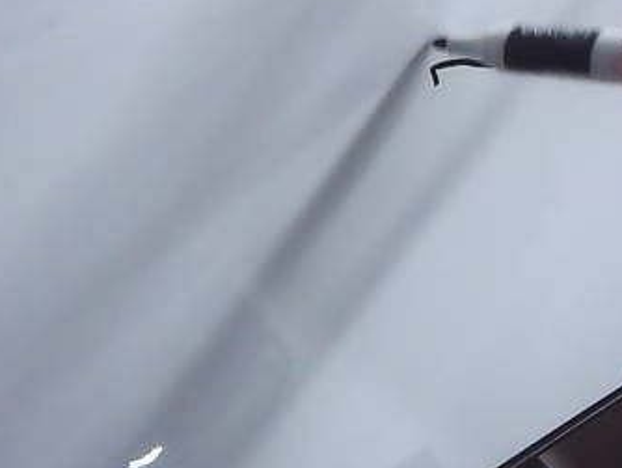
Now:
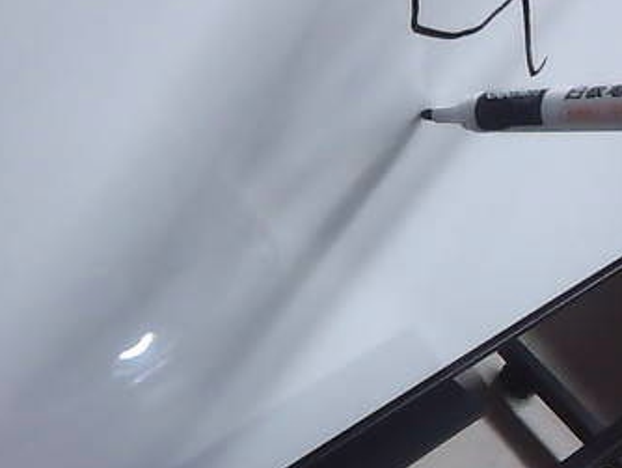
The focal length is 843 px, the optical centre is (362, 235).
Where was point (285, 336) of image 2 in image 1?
[301, 467]
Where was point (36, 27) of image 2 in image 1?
[81, 192]
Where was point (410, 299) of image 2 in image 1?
[424, 426]
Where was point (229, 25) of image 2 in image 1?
[256, 182]
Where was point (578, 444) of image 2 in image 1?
out of view
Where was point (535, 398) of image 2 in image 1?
out of view
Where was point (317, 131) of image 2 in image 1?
[335, 272]
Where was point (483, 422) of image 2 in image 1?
out of view
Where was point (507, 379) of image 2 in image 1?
out of view
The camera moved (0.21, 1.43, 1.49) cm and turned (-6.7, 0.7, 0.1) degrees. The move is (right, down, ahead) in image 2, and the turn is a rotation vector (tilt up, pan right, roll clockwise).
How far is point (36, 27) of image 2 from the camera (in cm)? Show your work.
Same point in image 1: (81, 192)
Lens distortion: small
Without the rotation = (81, 192) rotated by (6.7, -0.7, -0.1) degrees = (66, 92)
Parallax in y = 92 - 27 = 65 px
Pixels from centre = 92 - 235 = -143 px
Depth = (focal length * move down - pixels from centre * move ahead) / parallax = (843 * 1.43 - (-143) * 1.49) / 65 = (1205.49 - (-213.07)) / 65 = 1418.56 / 65 = 21.8 cm
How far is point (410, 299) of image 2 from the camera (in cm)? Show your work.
Same point in image 1: (424, 426)
Lens distortion: small
Without the rotation = (424, 426) rotated by (6.7, -0.7, -0.1) degrees = (413, 324)
Parallax in y = 324 - 299 = 25 px
Pixels from centre = 324 - 235 = 89 px
Depth = (focal length * move down - pixels from centre * move ahead) / parallax = (843 * 1.43 - 89 * 1.49) / 25 = (1205.49 - 132.61) / 25 = 1072.88 / 25 = 42.9 cm
